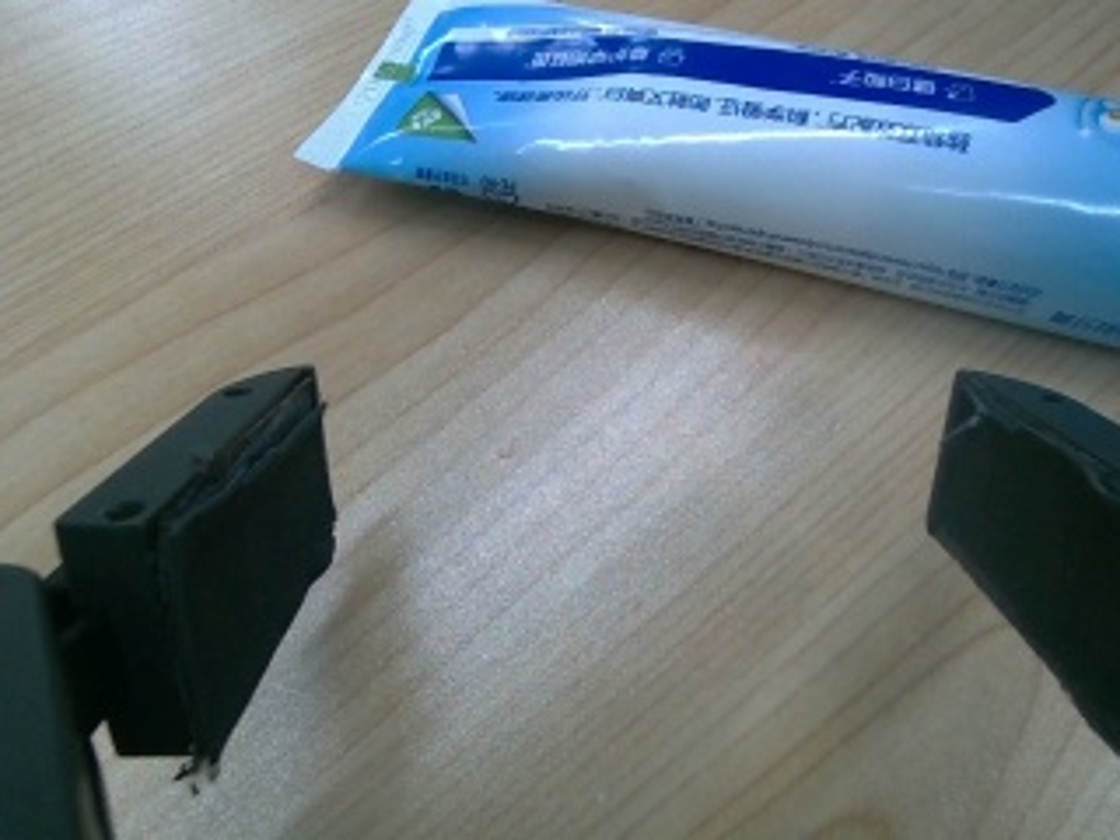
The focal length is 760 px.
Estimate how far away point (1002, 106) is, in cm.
11.9
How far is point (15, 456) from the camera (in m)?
0.123
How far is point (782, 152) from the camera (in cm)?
12.2
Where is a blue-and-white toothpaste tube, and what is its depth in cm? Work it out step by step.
Position in the image: (1100, 218)
Edges: (811, 270), (857, 58)
Apparent size = sqrt((857 - 811)^2 + (270 - 58)^2) = 217 px
Actual size ≈ 3.6 cm
Distance from the camera = focal length * actual size / apparent size = 760 * 3.6 / 217 = 12.6 cm
